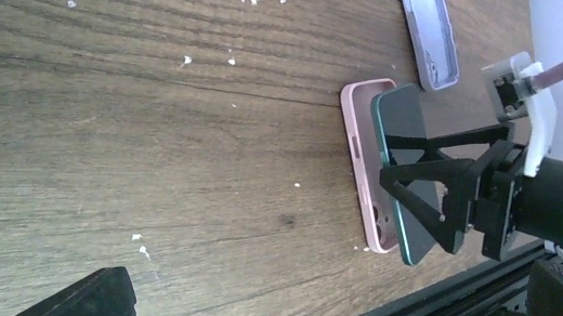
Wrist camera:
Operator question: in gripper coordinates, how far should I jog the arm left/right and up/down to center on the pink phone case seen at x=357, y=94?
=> The alignment correction needed for the pink phone case seen at x=357, y=94 in the gripper's own frame is 0.027m to the right and 0.055m down.
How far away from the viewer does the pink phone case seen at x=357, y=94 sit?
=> The distance between the lens and the pink phone case seen at x=357, y=94 is 0.381m.
